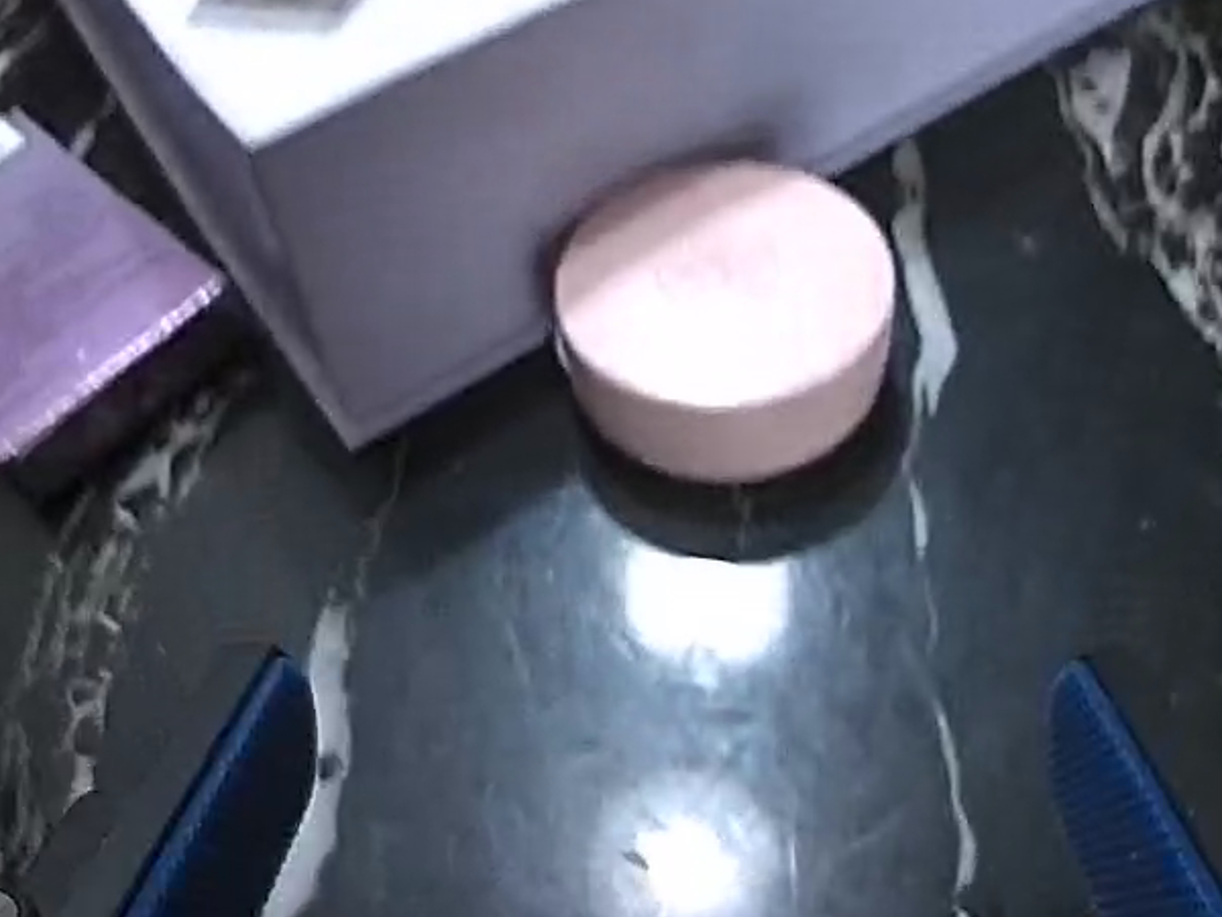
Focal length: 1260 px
<question>To approach the flat purple packet seen at [37, 300], should a gripper at the image's centre head left or right in the picture?
(A) left
(B) right</question>
<answer>A</answer>
<question>Which way should the flat purple packet seen at [37, 300] slide to get farther from the centre of the photo, right or left?
(A) right
(B) left</question>
<answer>B</answer>
